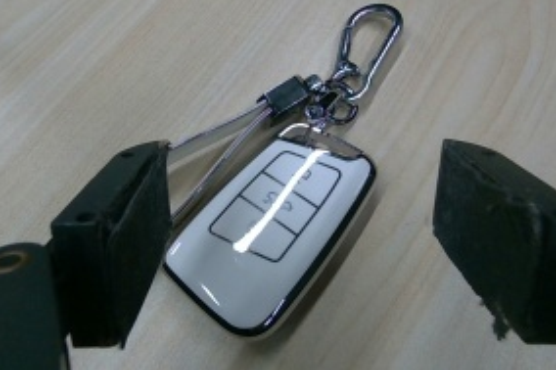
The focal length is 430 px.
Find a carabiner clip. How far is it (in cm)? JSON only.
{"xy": [347, 69], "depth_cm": 15.7}
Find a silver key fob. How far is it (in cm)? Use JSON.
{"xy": [251, 251], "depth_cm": 12.0}
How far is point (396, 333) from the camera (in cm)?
12.4
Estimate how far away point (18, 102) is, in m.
0.17
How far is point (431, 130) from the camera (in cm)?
15.0
